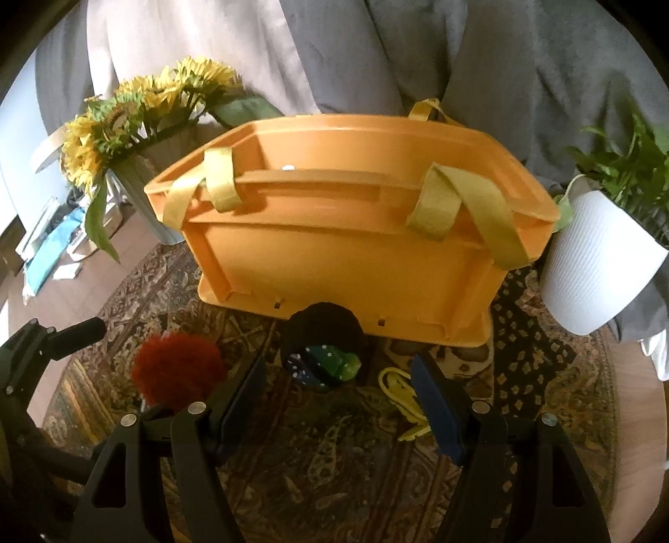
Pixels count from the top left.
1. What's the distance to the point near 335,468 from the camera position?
15.0 cm
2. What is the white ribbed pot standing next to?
It is next to the orange bin, on the bin's right side.
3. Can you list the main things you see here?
There are yellow flowers in a vase, an orange bin with yellow straps, a green plant in a white pot, a fuzzy red item, a dark rounded item with a shiny green and blue part, a looped yellow item, a patterned rug, grey and pale fabric, and black gripper fingers.
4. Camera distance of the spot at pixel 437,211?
10.9 cm
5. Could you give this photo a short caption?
A gripper reaches toward small objects on a patterned rug, in front of an orange bin.
